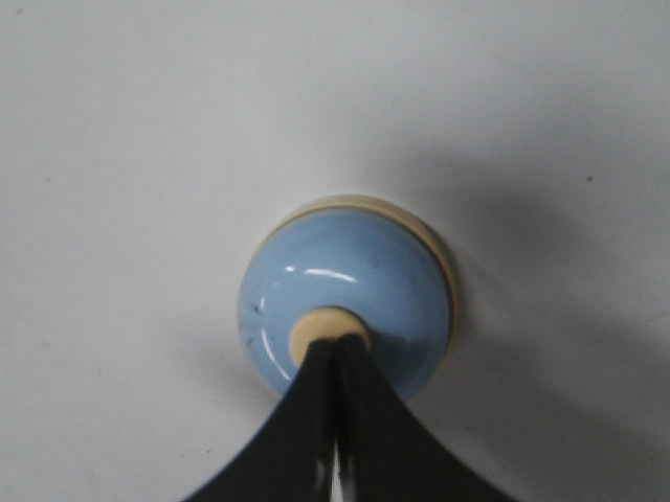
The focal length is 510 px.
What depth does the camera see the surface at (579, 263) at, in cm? 15.1
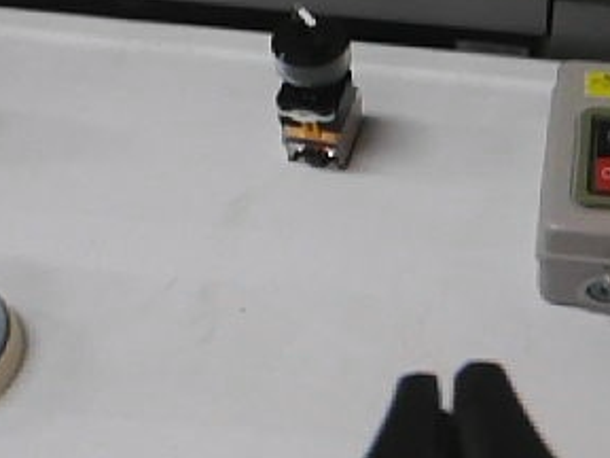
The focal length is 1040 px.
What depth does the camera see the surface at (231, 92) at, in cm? 53.3
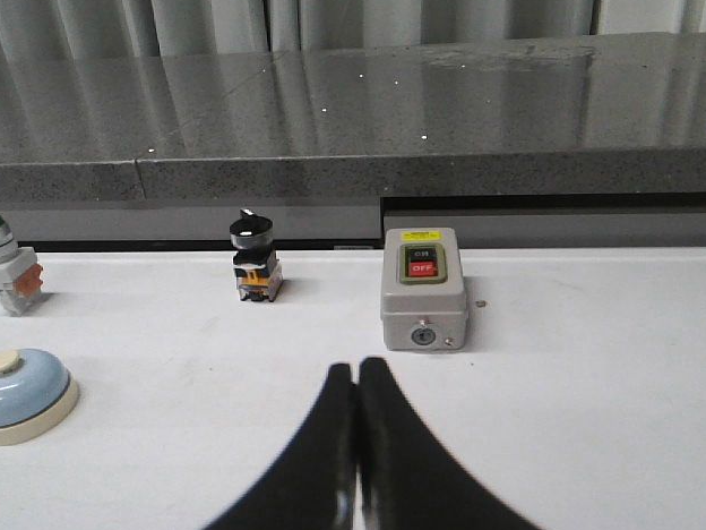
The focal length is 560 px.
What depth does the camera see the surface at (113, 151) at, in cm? 53.8
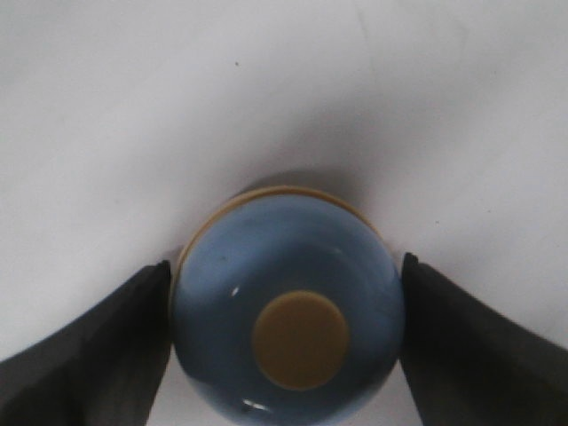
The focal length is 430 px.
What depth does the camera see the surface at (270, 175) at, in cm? 13.8
